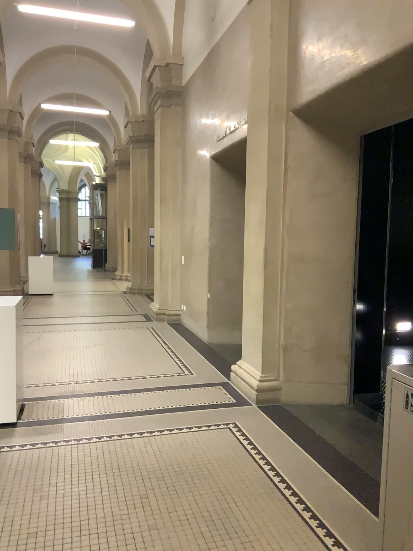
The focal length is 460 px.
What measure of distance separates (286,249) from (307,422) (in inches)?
61.3

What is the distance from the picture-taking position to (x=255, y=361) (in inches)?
182

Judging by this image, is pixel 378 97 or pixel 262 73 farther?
pixel 262 73

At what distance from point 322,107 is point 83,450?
327cm

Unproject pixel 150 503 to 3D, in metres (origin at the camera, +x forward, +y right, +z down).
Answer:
(2.69, -0.32, 1.37)

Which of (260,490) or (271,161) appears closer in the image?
(260,490)

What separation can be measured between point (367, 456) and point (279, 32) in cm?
370

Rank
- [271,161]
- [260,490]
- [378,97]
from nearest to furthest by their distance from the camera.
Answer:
[260,490] → [378,97] → [271,161]

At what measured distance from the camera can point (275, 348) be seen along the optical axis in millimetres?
4414

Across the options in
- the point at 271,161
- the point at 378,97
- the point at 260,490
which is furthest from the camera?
the point at 271,161

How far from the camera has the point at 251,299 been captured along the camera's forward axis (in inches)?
184

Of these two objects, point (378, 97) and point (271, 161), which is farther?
point (271, 161)

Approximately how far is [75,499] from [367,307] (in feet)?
10.1

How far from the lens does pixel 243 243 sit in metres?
4.84

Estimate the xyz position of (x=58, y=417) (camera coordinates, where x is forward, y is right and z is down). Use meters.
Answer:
(3.90, -1.25, 1.26)

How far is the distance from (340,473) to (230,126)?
340 cm

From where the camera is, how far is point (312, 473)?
306 centimetres

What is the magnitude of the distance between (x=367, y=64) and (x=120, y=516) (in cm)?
320

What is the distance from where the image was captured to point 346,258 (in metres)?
4.33

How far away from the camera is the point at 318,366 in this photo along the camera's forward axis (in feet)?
14.4

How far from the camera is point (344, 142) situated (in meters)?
4.23

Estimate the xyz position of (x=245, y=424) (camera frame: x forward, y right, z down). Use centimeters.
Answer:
(384, 33, 129)

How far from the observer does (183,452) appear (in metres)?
3.33
